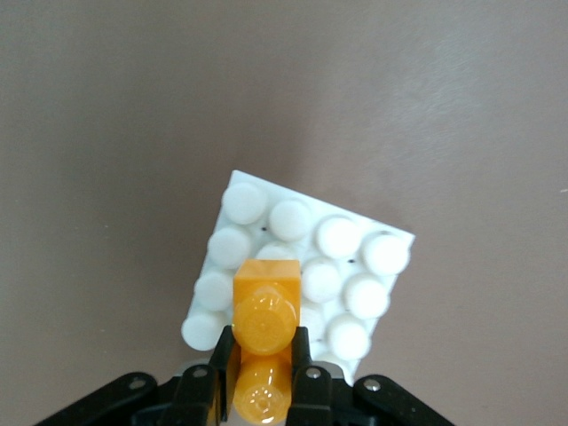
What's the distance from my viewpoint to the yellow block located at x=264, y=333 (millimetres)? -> 139 millimetres
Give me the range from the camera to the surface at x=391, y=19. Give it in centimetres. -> 20.8 centimetres
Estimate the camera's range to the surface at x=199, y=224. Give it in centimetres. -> 24.2 centimetres
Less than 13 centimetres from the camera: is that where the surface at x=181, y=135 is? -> no
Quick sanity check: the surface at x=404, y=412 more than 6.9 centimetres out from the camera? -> yes
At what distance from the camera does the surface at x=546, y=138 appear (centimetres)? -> 21.1 centimetres
